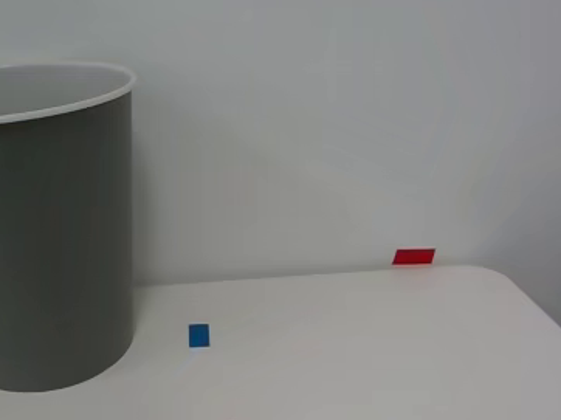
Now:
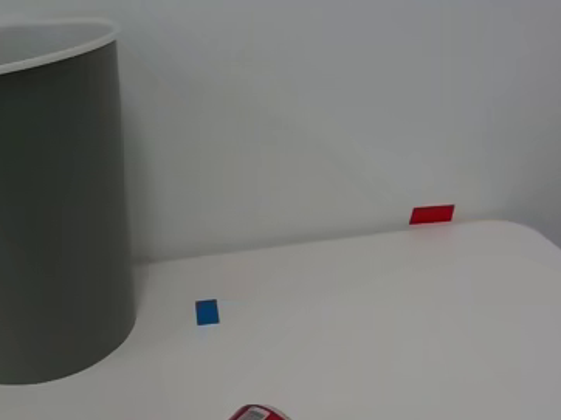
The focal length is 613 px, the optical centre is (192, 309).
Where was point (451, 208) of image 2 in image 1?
[432, 252]
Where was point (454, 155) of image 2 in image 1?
[436, 204]
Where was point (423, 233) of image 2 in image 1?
[404, 273]
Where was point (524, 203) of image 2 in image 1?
[499, 251]
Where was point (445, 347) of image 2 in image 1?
[413, 381]
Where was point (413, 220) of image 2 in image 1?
[395, 261]
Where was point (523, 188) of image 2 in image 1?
[498, 237]
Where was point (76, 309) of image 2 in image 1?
[79, 326]
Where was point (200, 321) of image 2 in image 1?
[192, 344]
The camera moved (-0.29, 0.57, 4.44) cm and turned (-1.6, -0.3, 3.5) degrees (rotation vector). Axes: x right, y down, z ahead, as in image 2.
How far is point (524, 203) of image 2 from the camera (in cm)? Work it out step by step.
Match in image 1: (499, 251)
Lens distortion: small
With the camera's turn undone = (499, 251) rotated by (1.6, 0.3, -3.5) degrees = (499, 215)
Shift in x = 499 − 524 = -25 px
Pixels from centre = 499 − 192 = 307 px
Depth = (focal length × move right − pixels from centre × move ahead) ÷ shift = (613 × (-0.29) − 307 × 4.44) ÷ (-25) = (-177.77 − 1363.08) ÷ (-25) = -1540.85 ÷ (-25) = 61.6 cm
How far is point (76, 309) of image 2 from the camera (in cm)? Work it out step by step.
Match in image 1: (79, 326)
Lens distortion: small
With the camera's turn undone = (79, 326) rotated by (1.6, 0.3, -3.5) degrees = (83, 316)
Shift in x = 83 − 76 = 7 px, too small to triangulate
Depth by eye ≈ 44.2 cm
